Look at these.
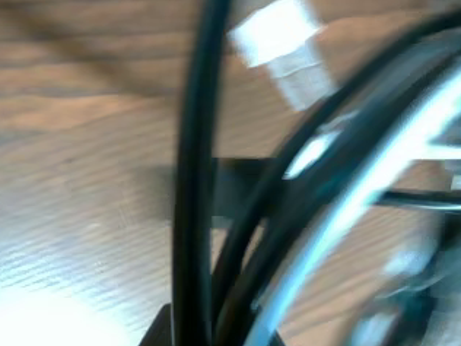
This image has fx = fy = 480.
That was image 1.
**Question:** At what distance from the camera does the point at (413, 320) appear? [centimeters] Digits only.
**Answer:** 37.1

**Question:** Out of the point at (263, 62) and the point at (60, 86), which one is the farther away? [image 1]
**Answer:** point at (263, 62)

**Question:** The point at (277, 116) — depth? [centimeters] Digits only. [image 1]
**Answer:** 29.8

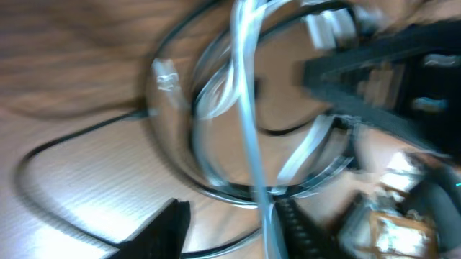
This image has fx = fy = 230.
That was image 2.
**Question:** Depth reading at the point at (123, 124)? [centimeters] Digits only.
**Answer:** 22.8

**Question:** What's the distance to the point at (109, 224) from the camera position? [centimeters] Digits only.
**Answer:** 22.4

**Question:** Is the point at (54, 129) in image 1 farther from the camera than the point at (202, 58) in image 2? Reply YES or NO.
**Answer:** NO

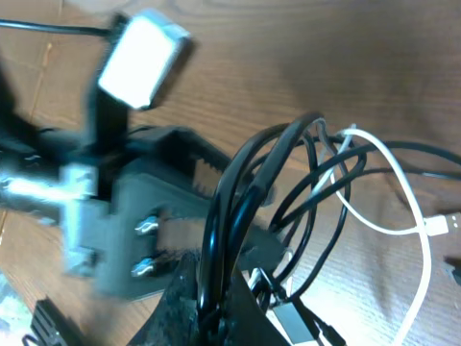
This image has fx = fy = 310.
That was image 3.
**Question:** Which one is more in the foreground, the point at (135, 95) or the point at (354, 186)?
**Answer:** point at (135, 95)

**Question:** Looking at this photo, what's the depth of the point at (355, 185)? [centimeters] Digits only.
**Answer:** 32.4

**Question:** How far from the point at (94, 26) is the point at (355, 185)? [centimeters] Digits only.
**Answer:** 69.4

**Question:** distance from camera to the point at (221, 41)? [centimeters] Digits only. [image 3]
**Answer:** 46.3

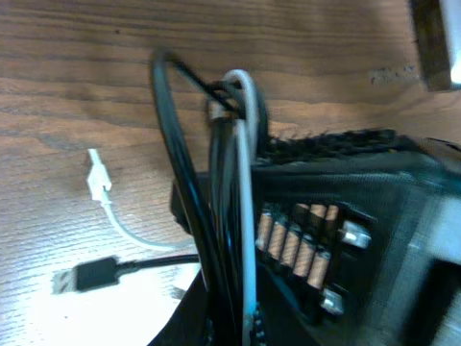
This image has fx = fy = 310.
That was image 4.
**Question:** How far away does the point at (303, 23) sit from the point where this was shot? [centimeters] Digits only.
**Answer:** 29.1

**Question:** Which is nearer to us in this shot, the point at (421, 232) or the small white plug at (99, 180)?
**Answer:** point at (421, 232)

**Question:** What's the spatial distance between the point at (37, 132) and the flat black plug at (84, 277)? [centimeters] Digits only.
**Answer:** 10.7

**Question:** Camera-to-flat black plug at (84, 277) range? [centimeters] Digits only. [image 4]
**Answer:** 22.7

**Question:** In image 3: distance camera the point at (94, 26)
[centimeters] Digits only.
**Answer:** 71.1

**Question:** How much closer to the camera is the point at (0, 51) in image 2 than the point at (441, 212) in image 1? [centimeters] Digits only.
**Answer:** 20.6

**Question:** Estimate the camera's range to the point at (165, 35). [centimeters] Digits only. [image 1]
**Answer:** 25.8

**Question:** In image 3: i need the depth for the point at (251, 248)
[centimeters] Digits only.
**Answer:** 14.6

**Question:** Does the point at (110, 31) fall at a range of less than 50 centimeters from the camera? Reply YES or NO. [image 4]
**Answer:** YES

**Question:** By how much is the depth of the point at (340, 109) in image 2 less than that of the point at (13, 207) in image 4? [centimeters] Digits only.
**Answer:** 8.0

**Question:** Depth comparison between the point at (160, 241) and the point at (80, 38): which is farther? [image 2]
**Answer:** point at (80, 38)

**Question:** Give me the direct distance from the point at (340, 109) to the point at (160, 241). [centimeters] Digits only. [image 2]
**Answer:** 10.8

